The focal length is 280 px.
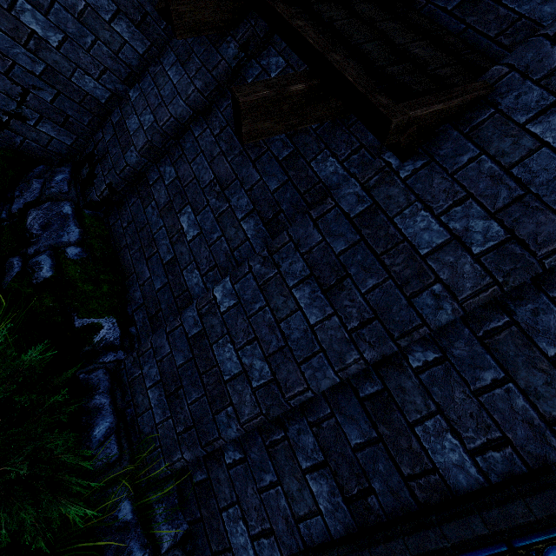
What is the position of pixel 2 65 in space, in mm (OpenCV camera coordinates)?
(-2789, -2147, 2811)

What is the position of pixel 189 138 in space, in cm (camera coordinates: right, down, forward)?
(-94, -148, 295)

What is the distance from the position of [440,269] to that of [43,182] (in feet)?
14.1

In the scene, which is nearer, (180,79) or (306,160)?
(306,160)

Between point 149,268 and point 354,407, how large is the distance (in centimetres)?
231

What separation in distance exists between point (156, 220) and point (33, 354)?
160 cm

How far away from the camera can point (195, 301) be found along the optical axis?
2.25 m

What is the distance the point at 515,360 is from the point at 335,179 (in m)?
1.53

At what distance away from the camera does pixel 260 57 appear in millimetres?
2680

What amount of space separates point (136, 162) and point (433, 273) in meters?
3.13

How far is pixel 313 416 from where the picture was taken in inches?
71.9

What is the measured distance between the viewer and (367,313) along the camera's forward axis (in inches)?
62.3

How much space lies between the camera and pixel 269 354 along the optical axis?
1.82 m

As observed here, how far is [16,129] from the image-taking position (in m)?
3.29

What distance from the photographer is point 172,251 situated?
2.75 meters

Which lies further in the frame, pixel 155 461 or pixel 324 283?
pixel 155 461

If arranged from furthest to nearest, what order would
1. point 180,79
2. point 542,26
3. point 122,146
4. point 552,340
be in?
point 122,146
point 180,79
point 542,26
point 552,340

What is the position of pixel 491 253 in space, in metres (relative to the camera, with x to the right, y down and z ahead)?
(1.05, -0.12, 1.36)

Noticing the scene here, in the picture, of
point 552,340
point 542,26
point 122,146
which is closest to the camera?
point 552,340

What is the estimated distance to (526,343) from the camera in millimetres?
1404

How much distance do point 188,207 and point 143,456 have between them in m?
2.18

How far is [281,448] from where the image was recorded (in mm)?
1884

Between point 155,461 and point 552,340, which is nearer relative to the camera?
point 552,340
